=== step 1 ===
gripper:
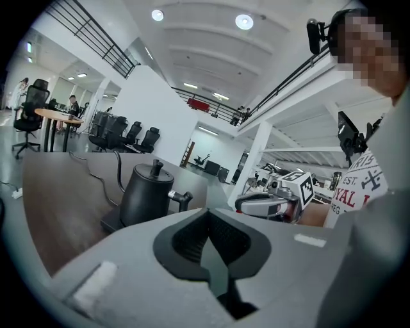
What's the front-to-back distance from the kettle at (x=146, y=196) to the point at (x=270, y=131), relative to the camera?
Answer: 6.0ft
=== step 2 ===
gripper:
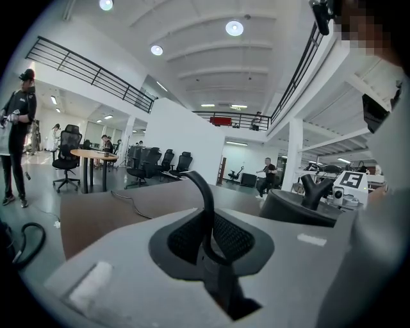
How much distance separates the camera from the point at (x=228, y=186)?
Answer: 13.7ft
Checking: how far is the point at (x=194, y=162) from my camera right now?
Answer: 10.2ft
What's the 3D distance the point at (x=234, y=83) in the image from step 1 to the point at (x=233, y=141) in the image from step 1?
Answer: 11.2ft
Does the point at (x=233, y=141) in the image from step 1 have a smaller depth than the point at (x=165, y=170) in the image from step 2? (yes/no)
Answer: no
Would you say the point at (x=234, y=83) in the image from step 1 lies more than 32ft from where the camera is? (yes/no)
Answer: no
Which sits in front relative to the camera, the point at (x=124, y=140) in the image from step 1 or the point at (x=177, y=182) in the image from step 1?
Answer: the point at (x=177, y=182) in the image from step 1
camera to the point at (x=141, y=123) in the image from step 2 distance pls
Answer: 13.7ft
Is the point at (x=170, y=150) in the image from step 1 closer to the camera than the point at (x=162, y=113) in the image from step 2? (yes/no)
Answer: yes
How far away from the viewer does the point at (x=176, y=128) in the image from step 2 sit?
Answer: 10.9ft
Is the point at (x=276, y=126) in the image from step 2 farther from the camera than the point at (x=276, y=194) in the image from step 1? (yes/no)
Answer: yes
